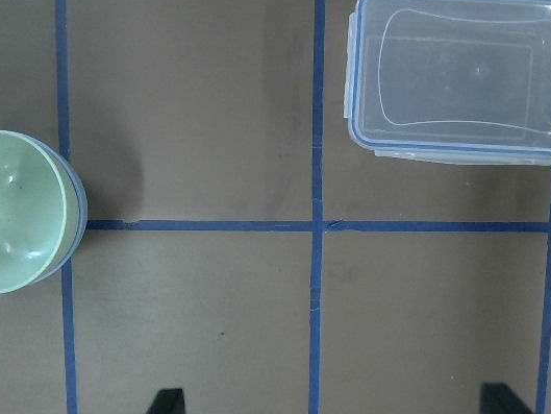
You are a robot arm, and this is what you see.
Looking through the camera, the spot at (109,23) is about 47 cm away.
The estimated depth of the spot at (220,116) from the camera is 47 cm.
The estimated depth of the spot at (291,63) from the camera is 47 cm.
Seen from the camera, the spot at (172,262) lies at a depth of 48 cm.
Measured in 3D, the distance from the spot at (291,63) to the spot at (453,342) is 32 cm.
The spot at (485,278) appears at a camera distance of 48 cm.
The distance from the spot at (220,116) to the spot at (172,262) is 15 cm.
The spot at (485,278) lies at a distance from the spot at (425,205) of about 10 cm.
